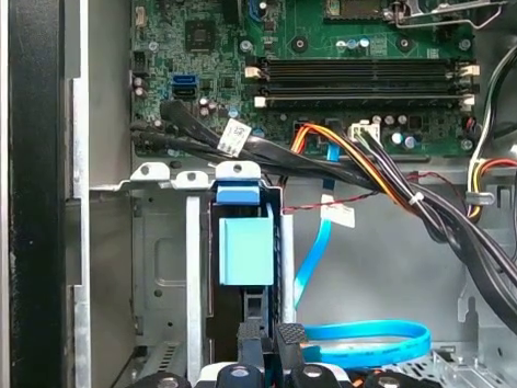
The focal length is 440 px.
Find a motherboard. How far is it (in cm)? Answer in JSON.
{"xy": [266, 27], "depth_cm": 30.7}
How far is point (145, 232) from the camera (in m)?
0.32
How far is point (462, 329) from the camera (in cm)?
32.3
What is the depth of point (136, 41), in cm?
30.9
